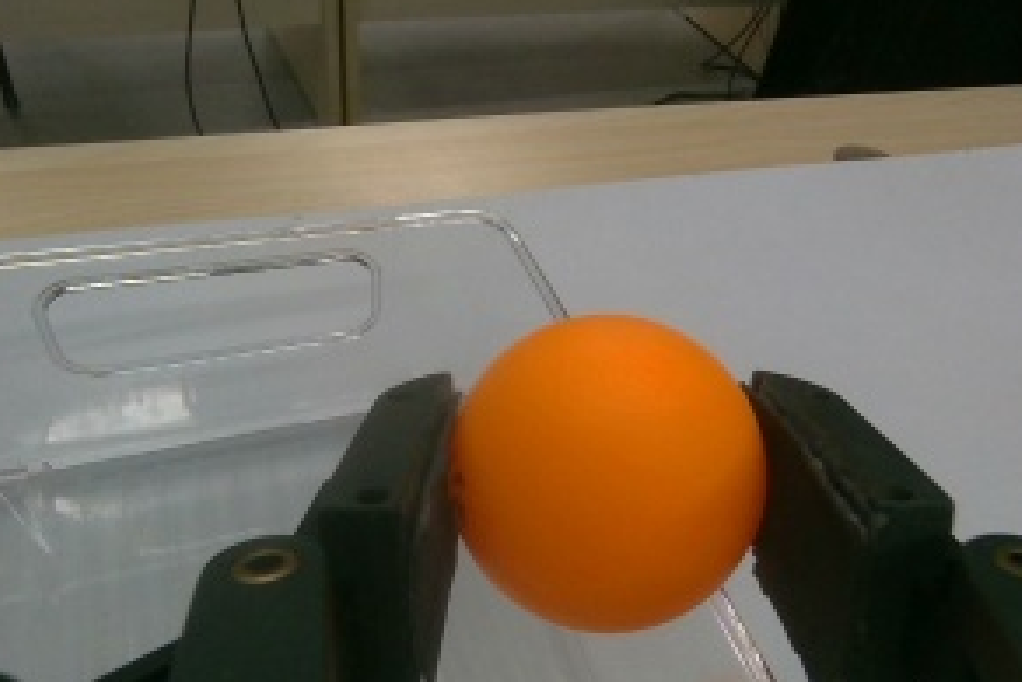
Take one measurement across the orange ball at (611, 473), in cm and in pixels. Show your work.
Real size ~ 3.5 cm
Opposite edges: (453, 473), (768, 473)
Size in the image = 768 - 453 = 315 px
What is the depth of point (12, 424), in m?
0.213
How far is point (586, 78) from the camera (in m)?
1.985
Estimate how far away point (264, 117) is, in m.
1.571
